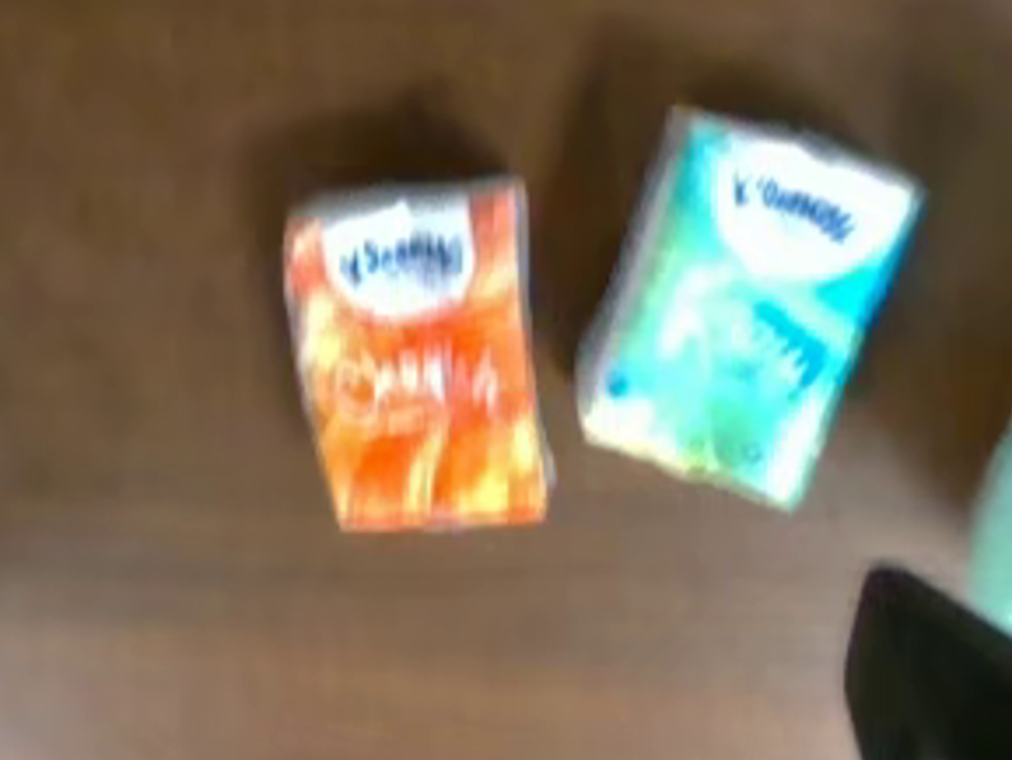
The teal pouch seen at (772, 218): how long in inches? 3.1 inches
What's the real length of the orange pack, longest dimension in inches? 3.1 inches
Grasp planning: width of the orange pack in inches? 2.0 inches
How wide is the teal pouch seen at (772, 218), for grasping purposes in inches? 2.1 inches
